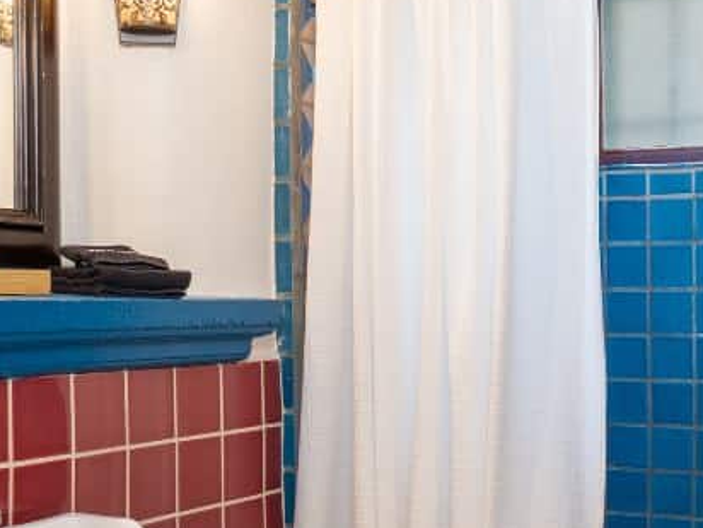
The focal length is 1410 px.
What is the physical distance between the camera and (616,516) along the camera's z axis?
9.79ft

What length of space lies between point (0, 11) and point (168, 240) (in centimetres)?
46

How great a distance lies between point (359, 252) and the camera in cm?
241

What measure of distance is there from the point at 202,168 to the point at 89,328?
535 mm

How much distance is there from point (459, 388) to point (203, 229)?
0.52 meters

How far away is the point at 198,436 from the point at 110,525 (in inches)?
16.1

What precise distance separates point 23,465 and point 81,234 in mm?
435

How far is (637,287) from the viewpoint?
2960 mm

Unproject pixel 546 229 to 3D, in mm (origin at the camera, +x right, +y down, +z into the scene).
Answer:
(323, -54, 2315)

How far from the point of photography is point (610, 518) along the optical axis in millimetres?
2985

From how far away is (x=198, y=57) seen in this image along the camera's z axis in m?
2.42

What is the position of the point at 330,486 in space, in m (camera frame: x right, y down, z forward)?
(-0.04, 0.39, 2.46)

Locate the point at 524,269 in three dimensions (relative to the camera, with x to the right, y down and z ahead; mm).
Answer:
(287, 11, 2314)

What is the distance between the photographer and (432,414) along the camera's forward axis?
2322 millimetres

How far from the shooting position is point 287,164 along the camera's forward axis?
2.60 metres

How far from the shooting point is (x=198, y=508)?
7.66ft

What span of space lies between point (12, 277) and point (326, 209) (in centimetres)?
71

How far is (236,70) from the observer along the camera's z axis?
252cm
